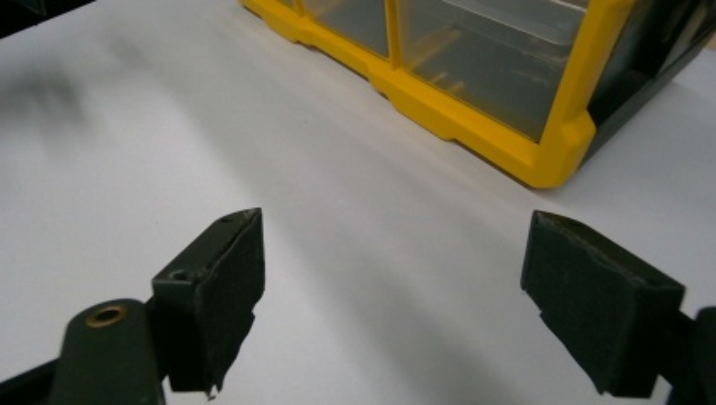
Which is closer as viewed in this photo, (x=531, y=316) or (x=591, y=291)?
(x=591, y=291)

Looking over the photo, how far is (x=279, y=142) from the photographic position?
0.27 m

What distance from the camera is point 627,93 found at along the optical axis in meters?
0.18

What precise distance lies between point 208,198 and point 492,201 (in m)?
0.18

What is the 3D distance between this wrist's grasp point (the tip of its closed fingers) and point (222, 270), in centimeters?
5.4

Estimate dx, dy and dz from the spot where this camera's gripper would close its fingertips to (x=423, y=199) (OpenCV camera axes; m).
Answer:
(0.030, -0.008, 0.108)

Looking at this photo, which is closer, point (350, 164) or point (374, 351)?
point (374, 351)

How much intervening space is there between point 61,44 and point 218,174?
13.89 inches

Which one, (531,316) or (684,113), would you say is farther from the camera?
(684,113)

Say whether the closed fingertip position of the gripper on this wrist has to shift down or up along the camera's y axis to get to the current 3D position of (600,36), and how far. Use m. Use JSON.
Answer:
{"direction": "up", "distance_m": 0.069}

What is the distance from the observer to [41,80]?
39.4 cm

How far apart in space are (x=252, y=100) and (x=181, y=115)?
6.4 cm

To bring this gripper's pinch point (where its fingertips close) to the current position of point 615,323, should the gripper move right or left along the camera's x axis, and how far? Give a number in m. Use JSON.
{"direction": "right", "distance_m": 0.040}

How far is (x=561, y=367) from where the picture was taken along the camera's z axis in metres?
0.16

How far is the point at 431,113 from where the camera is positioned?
239mm

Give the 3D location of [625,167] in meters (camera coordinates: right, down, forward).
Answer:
(0.157, -0.020, 0.213)

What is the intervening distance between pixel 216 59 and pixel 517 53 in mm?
288

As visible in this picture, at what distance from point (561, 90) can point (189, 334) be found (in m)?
0.17

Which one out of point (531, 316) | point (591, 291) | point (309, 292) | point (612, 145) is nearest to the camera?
point (591, 291)

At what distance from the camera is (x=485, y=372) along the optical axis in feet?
0.53

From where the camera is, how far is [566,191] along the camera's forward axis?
210mm

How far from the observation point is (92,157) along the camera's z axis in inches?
11.92

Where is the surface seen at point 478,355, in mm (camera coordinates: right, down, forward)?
(55, 70, 167)

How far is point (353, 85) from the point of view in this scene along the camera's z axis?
29.6 centimetres

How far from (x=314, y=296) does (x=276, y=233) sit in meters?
0.05

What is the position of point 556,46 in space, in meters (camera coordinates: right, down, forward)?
(0.086, -0.067, 0.158)

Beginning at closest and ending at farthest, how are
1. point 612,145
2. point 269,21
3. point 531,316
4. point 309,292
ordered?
point 531,316 < point 309,292 < point 612,145 < point 269,21
